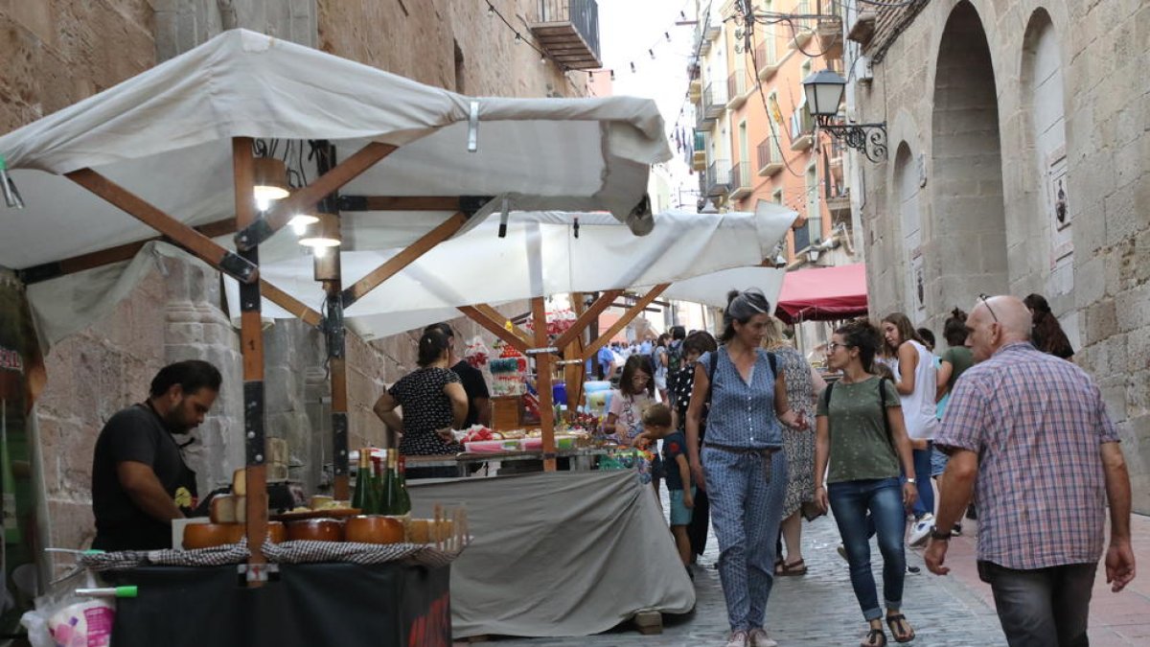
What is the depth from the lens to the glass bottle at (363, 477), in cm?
602.0
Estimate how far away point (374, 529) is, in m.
5.266
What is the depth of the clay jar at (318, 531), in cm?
530.9
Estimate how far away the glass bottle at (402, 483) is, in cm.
617.6
